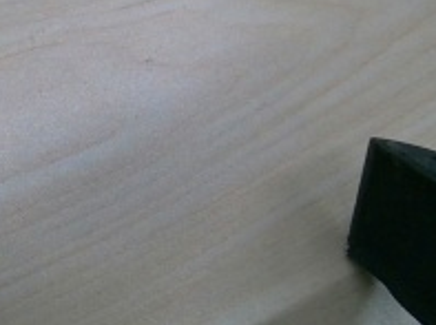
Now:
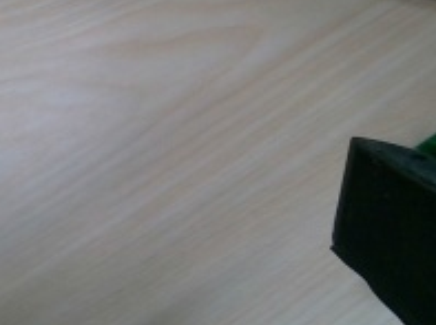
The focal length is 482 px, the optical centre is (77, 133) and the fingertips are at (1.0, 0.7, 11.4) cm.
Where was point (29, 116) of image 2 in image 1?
[211, 37]
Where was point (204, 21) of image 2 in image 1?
out of view
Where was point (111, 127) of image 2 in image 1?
[322, 54]
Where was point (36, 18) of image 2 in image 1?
out of view
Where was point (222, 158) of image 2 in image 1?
out of view
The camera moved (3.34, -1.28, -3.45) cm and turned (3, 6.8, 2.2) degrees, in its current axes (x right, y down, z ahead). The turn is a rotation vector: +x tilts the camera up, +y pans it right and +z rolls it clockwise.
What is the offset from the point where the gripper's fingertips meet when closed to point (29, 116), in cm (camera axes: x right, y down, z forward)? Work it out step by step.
In image 1: (211, 37)
Lens distortion: small
Without the rotation = (211, 37) rotated by (-3, -6.8, -2.2) degrees = (147, 61)
Parallax in x = 147 - 29 = 118 px
Pixels from centre = 147 - 77 = 70 px
Depth = (focal length * move right - pixels from centre * move ahead) / parallax = (482 * 3.34 - 70 * (-3.45)) / 118 = (1609.88 - (-241.5)) / 118 = 1851.38 / 118 = 15.7 cm
Right of the camera = (x - centre x) * depth / focal length = (29 - 77) * 15.7 / 482 = -1.6 cm
Down from the camera = (y - centre y) * depth / focal length = (116 - 133) * 15.7 / 482 = -0.6 cm
From the fingertips = (right, down, depth) - fingertips = (-1.6, -0.6, 15.7) - (1.0, 0.7, 11.4) = (-2.6, -1.3, 4.3) cm
Is that point where the fingertips would close? no
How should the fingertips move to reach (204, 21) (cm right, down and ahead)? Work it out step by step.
In image 1: out of view, so can't triangulate
Depth ≈ 18.4 cm
Right of the camera = (x - centre x) * depth / focal length = (204 - 77) * 18.4 / 482 = 4.8 cm
Down from the camera = (y - centre y) * depth / focal length = (21 - 133) * 18.4 / 482 = -4.3 cm
From the fingertips = (right, down, depth) - fingertips = (4.8, -4.3, 18.4) - (1.0, 0.7, 11.4) = (3.8, -5.0, 7.0) cm
Is that point where the fingertips would close? no
